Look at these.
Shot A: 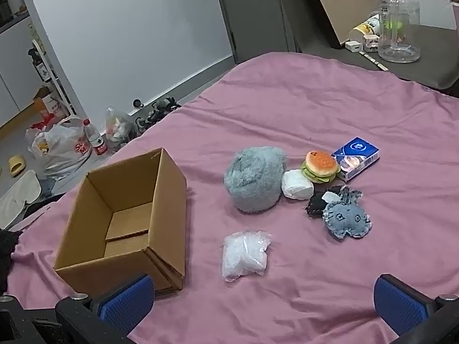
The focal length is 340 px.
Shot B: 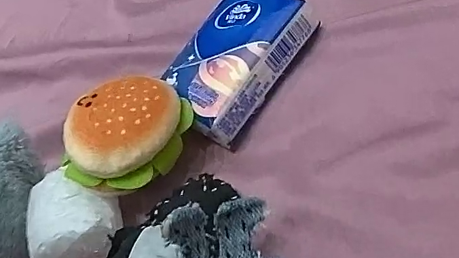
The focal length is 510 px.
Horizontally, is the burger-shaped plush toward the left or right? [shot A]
right
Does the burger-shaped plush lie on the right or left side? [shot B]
left
